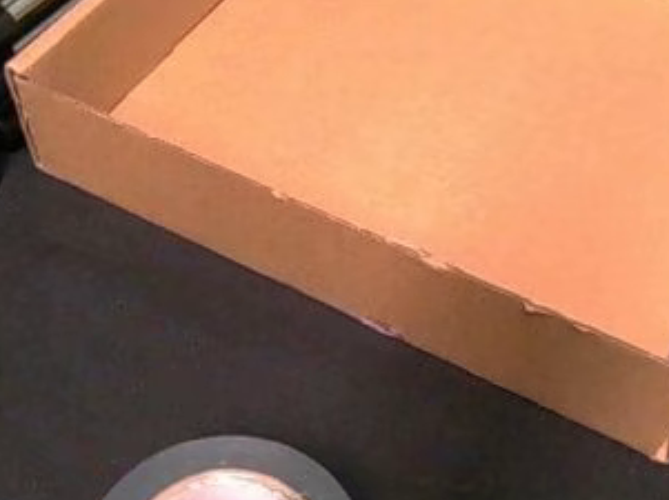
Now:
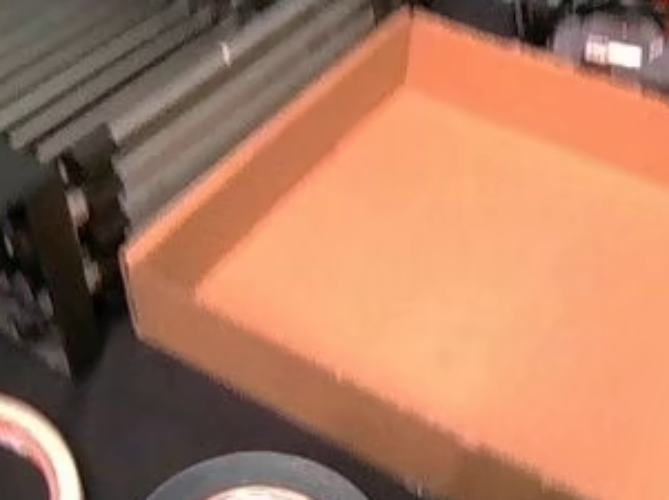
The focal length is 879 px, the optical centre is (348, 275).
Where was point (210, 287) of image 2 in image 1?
[121, 109]
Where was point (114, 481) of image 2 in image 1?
[13, 334]
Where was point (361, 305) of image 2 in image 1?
[302, 126]
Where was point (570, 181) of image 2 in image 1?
out of view
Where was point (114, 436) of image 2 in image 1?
[12, 284]
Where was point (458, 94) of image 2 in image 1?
out of view
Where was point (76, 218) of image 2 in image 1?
out of view
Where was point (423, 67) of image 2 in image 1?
out of view
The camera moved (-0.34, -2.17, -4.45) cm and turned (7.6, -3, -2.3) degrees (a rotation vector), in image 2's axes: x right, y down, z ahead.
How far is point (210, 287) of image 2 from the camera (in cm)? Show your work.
Same point in image 1: (121, 109)
Lens distortion: small
With the camera's turn undone = (121, 109) rotated by (-7.6, 3, 2.3) degrees = (177, 221)
Shift in y = 221 - 287 = -66 px
Pixels from centre = 221 - 275 = -54 px
Depth = (focal length * move down - pixels from centre * move ahead) / shift = (879 * (-2.17) - (-54) * (-4.45)) / (-66) = (-1907.43 - 240.3) / (-66) = -2147.73 / (-66) = 32.5 cm
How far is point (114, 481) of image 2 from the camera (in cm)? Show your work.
Same point in image 1: (13, 334)
Lens distortion: small
With the camera's turn undone = (13, 334) rotated by (-7.6, 3, 2.3) degrees = (55, 438)
Shift in x = 55 - 114 = -59 px
Pixels from centre = 55 - 348 = -293 px
Depth = (focal length * move right - pixels from centre * move ahead) / shift = (879 * (-0.34) - (-293) * (-4.45)) / (-59) = (-298.86 - 1303.85) / (-59) = -1602.71 / (-59) = 27.2 cm
